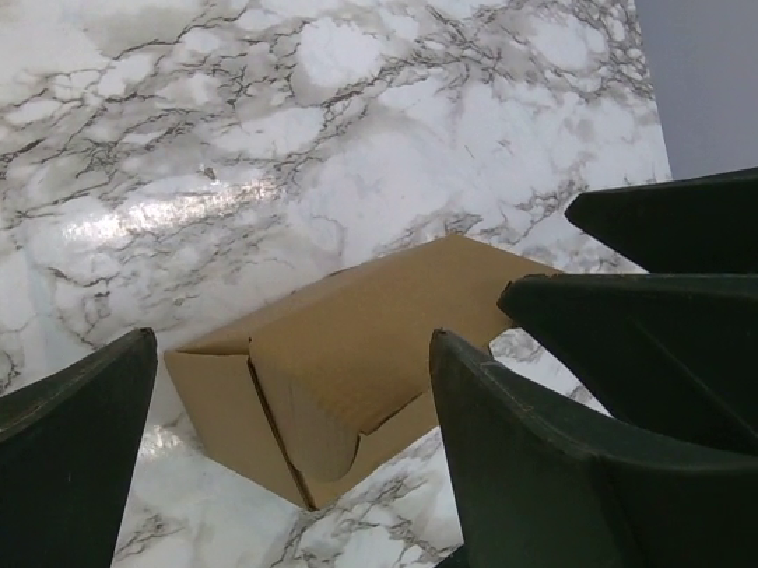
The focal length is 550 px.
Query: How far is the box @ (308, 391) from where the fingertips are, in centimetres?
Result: 2.1 cm
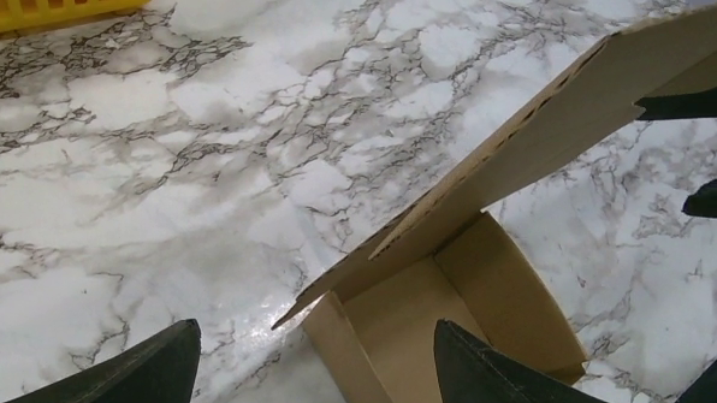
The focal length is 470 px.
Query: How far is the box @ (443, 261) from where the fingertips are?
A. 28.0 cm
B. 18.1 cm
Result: B. 18.1 cm
